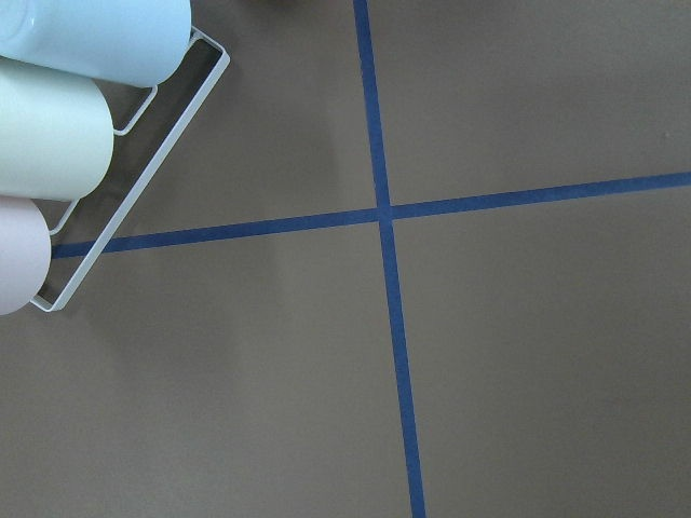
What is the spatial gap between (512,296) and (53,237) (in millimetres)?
336

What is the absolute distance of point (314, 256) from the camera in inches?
14.30

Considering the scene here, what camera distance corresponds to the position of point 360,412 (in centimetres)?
36.3

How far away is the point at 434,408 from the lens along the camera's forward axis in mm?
361

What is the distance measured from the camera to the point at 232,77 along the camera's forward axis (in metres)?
0.36

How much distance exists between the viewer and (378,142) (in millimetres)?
362

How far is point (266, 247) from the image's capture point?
36.4cm

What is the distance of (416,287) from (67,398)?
268 mm

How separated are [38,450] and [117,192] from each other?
199mm

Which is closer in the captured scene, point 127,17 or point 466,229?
point 127,17

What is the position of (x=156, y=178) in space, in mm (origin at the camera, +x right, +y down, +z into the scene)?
(-138, -61, 365)

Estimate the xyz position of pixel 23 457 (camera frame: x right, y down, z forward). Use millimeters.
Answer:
(-238, 144, 369)

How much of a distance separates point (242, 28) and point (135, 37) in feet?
0.43

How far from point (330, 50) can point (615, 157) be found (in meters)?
0.22

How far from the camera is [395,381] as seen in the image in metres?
0.36

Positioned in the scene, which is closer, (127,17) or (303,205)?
(127,17)

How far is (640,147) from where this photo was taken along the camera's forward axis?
0.36 meters

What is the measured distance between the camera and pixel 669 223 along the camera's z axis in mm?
357

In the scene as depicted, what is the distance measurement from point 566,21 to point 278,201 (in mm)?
243

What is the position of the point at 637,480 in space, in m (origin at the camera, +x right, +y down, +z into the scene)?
(0.209, 0.157, 0.358)
